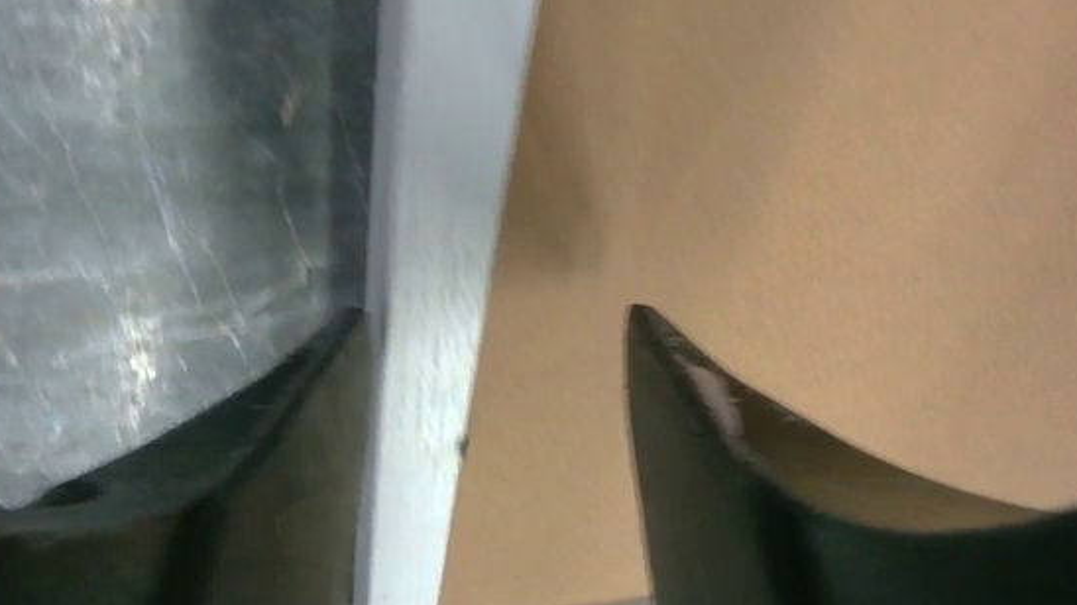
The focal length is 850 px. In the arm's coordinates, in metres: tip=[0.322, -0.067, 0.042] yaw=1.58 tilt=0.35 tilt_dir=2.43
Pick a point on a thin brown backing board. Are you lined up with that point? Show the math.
Thin brown backing board: pixel (924, 136)
Where the gripper would land: (494, 318)
Offset right in the image ≈ 0.087 m
Offset up in the image ≈ 0.019 m
Image right, in the arm's axes = (cos(yaw), sin(yaw)) = (cos(1.58), sin(1.58)) = (-0.009, 1.000)
Image up, in the arm's axes = (-sin(yaw), cos(yaw)) = (-1.000, -0.009)
Move = offset right × image right + offset up × image up = 0.087 × (-0.009, 1.000) + 0.019 × (-1.000, -0.009) = (-0.020, 0.087) m
Goal = tip + move = (0.322, -0.067) + (-0.020, 0.087) = (0.302, 0.020) m
Distance to move = √((-0.020)² + 0.087²) = 0.089 m
Lined up (within 0.02 m)? 0.089 ≥ 0.02, so no
